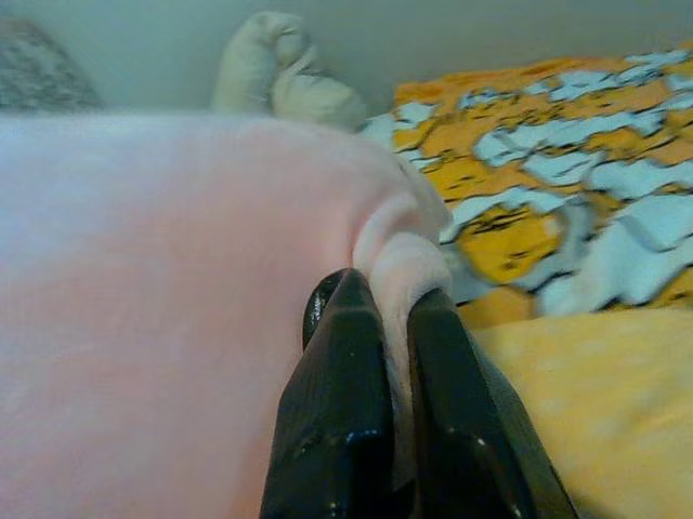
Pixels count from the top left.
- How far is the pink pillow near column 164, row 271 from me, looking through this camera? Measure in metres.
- 0.106m.
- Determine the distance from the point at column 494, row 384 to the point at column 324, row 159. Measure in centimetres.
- 8.3cm.
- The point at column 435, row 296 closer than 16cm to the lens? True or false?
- True.
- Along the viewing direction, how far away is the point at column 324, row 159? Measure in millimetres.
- 128mm.
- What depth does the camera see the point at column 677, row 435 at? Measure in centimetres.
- 19.2cm.
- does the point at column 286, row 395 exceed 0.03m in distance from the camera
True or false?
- True.
